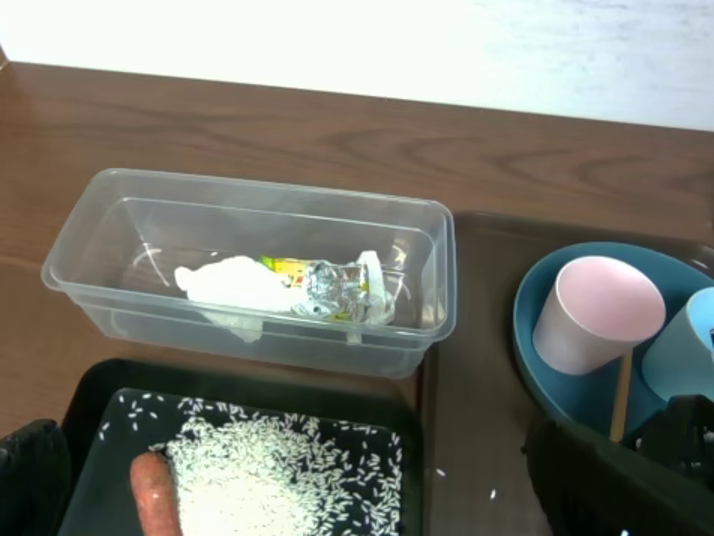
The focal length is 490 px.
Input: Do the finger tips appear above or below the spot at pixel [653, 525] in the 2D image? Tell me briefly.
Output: In the 2D image, the finger tips are above the spot at pixel [653, 525].
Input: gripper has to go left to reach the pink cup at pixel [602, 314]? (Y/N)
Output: N
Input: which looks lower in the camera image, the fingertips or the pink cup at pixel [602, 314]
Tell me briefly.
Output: The fingertips are lower in the camera image.
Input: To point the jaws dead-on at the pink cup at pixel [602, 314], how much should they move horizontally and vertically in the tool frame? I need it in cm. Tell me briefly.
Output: You'd move 23.2cm right and 11.7cm down.
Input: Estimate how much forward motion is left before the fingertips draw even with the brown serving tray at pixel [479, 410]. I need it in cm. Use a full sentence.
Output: The forward distance from the fingertips along the gripper's pointing direction to the brown serving tray at pixel [479, 410] is 23.9cm.
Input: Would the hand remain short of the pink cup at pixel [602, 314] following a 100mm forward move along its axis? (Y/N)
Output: Y
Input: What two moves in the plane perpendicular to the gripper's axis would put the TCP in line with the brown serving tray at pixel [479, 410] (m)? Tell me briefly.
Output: You'd move 0.153m right and 0.208m down.
